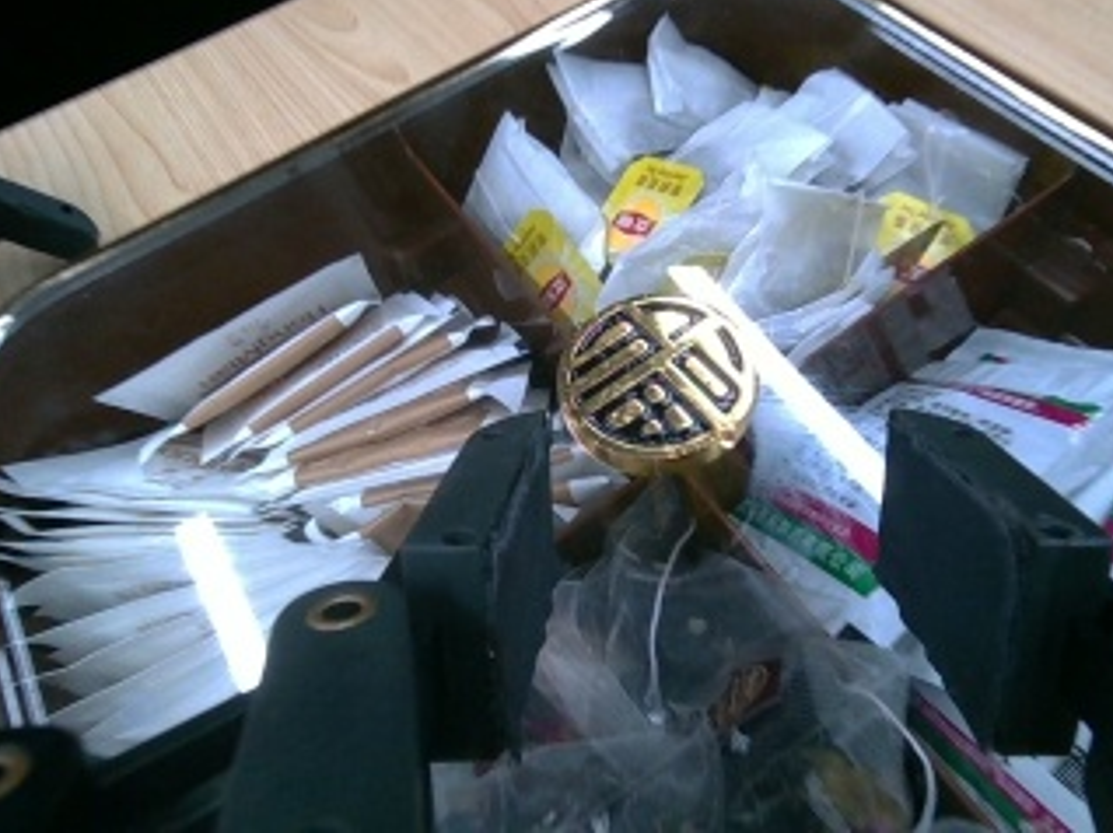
Input: With focus locked on the small translucent packet at 698,85, does the gold medallion sit behind the focus or in front of the focus?
Output: in front of the focus
Input: If the two were slid sideways, each keeping its distance from the camera, until they overlapped in the picture, which of the gold medallion or the small translucent packet at 698,85 would be partly hidden?
Output: the small translucent packet
